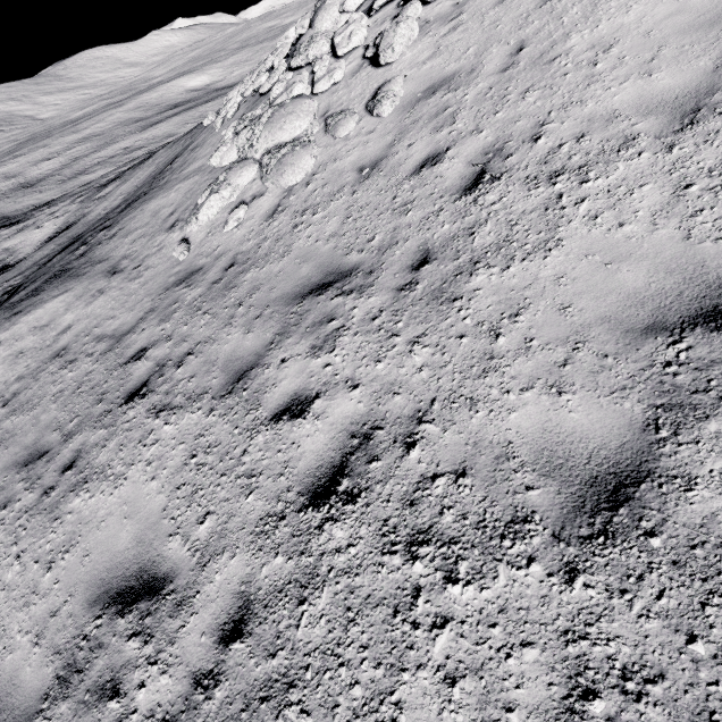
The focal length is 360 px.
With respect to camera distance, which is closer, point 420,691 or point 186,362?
point 420,691

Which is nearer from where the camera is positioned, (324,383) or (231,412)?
(324,383)

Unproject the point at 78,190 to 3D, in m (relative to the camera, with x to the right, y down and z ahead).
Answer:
(-28.49, -17.26, 36.63)

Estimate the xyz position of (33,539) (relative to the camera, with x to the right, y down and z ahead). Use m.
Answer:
(-4.40, 2.40, 4.89)

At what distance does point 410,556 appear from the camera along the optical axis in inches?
110

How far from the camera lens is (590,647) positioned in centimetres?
215

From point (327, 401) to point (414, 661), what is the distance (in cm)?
231

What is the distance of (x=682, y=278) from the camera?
3041 mm

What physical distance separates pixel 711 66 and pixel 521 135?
1.90m

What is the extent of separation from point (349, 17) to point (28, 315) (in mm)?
11983

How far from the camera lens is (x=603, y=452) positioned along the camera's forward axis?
2631 mm

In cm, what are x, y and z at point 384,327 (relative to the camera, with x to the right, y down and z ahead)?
(27, -39, 418)

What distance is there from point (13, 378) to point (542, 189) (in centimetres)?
1147

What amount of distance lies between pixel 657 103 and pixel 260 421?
18.8 ft

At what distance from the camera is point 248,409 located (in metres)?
4.44

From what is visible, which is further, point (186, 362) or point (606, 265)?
point (186, 362)

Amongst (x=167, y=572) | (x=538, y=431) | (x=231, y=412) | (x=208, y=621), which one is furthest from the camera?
(x=231, y=412)

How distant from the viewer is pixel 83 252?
1292 cm

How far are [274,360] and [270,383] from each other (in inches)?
13.7

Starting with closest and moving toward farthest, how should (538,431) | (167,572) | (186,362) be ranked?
(538,431) < (167,572) < (186,362)

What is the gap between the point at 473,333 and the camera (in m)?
3.62

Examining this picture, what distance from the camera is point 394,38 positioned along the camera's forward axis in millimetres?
7381

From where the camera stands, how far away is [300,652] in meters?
2.78
